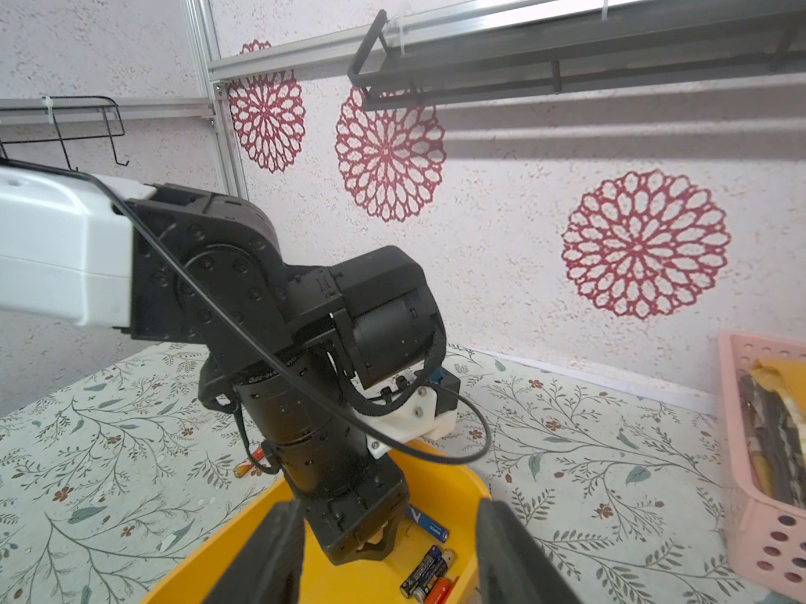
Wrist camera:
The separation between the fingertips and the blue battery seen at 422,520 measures 28.9 centimetres.
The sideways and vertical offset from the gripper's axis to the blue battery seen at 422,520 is 2.8 centimetres right and 23.1 centimetres down.
